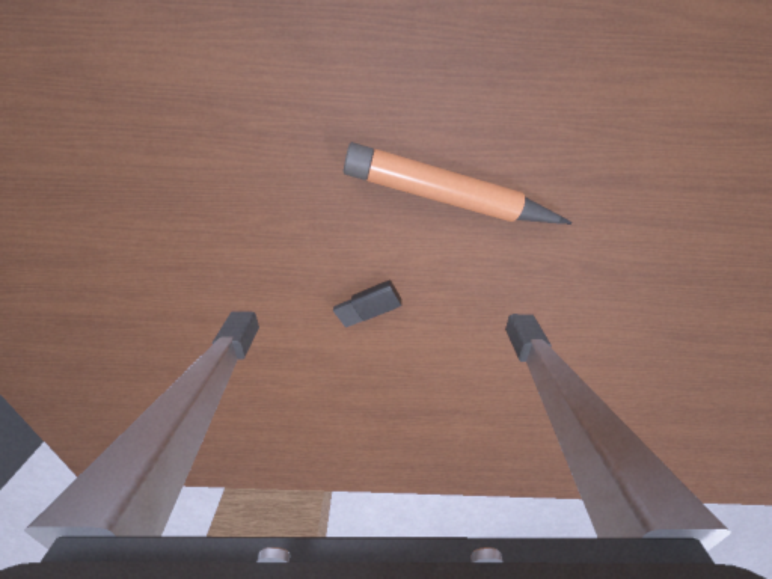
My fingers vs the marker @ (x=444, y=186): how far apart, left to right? Right 0.034 metres.
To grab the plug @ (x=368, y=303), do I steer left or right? Left.
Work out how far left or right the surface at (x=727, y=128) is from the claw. Right 0.191 metres.
